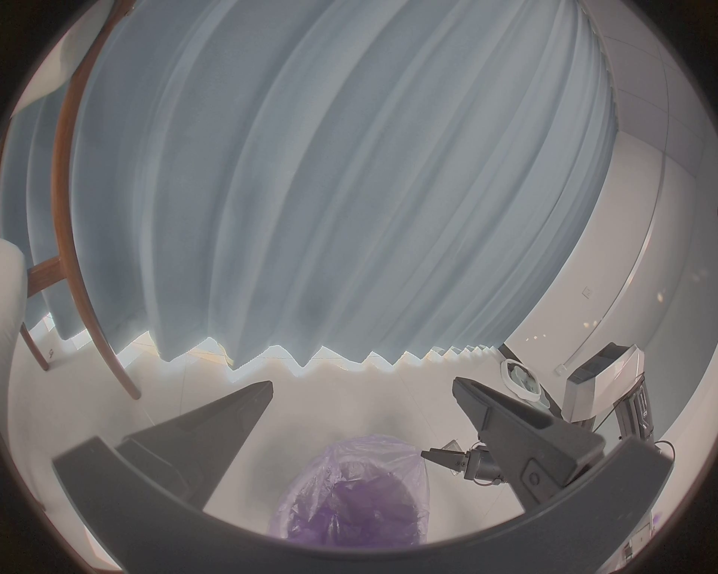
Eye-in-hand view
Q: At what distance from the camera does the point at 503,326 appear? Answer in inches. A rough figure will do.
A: around 48 inches
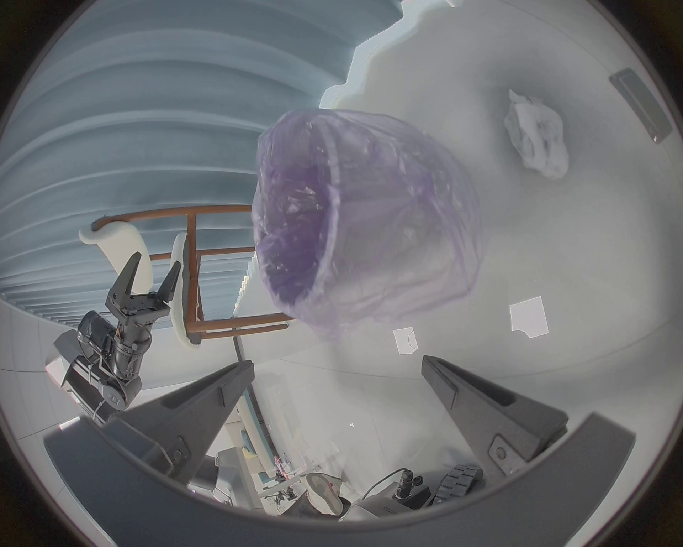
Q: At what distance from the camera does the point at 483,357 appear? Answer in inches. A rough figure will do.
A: around 9 inches
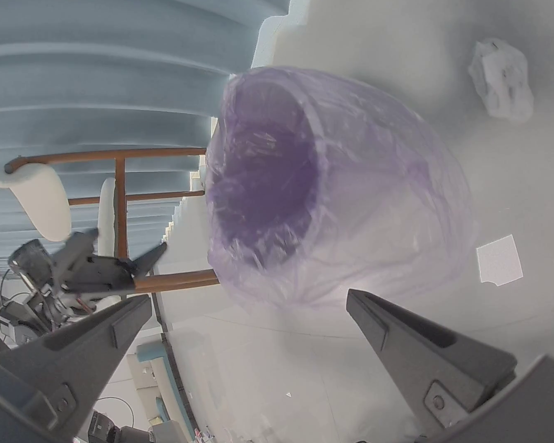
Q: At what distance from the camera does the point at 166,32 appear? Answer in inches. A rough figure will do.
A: around 14 inches
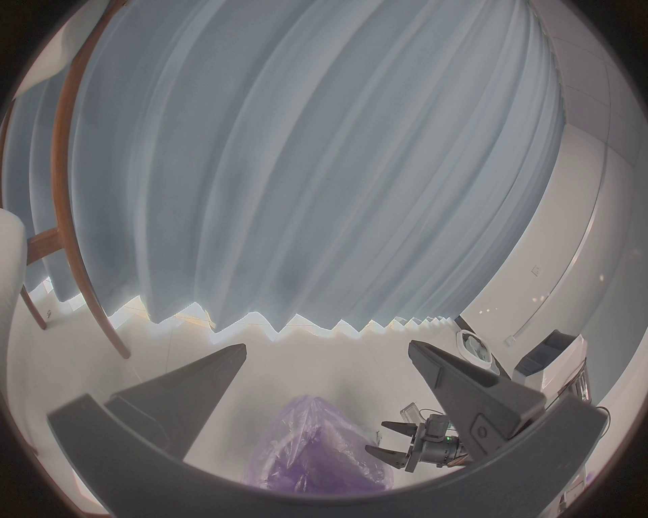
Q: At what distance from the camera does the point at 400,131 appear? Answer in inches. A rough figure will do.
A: around 12 inches
